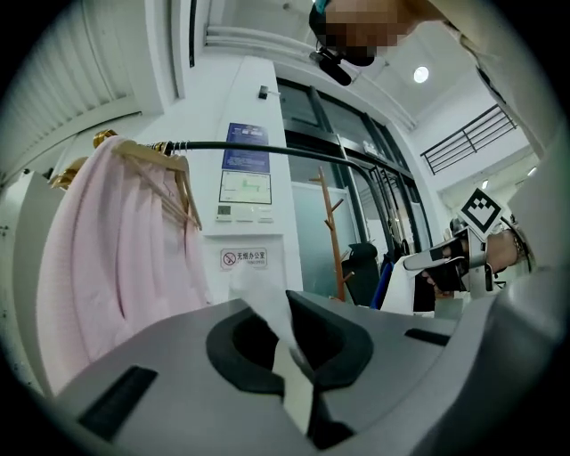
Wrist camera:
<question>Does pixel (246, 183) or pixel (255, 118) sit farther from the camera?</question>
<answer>Pixel (255, 118) lies farther out.</answer>
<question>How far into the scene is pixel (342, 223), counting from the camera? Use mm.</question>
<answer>1427 millimetres from the camera.</answer>
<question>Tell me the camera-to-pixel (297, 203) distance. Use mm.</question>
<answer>1301 millimetres.</answer>
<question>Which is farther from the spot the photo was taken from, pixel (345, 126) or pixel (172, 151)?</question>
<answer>Pixel (345, 126) is the farther one.</answer>
